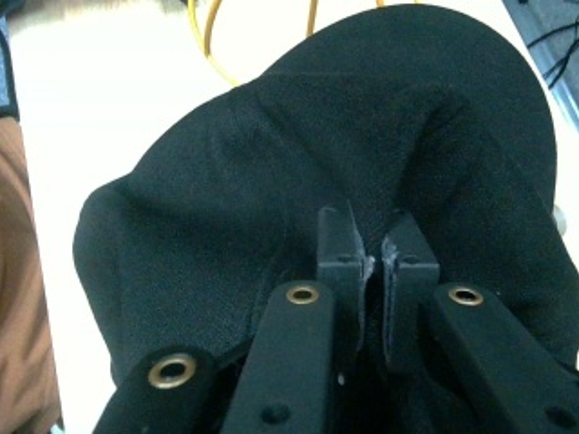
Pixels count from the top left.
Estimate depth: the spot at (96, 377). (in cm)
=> 36.4 centimetres
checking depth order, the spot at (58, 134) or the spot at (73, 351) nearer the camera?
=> the spot at (73, 351)
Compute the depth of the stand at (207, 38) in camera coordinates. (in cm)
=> 46.5 centimetres
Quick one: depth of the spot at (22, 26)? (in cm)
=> 46.3 centimetres
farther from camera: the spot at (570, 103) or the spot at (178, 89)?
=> the spot at (570, 103)
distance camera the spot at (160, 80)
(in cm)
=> 45.2 centimetres
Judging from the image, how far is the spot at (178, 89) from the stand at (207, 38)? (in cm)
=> 7.3 centimetres
